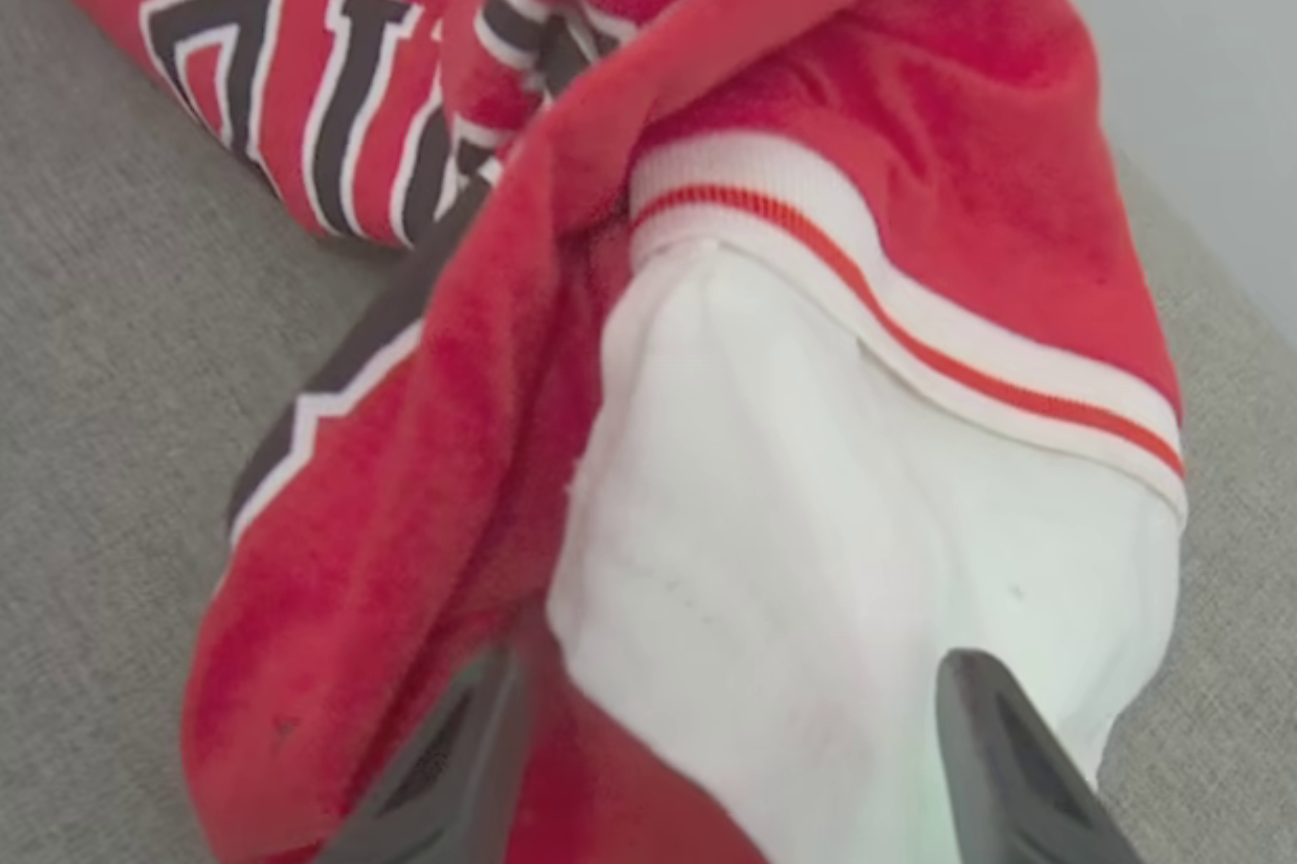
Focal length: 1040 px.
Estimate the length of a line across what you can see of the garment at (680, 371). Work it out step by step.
Real span ≈ 12.2 cm
Opposite edges: (231, 519), (1124, 226)
Apparent span = √((1124 − 231)² + (519 − 226)²) = 940 px
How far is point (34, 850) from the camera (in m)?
0.14
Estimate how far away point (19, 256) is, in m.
0.17
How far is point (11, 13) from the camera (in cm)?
18.4
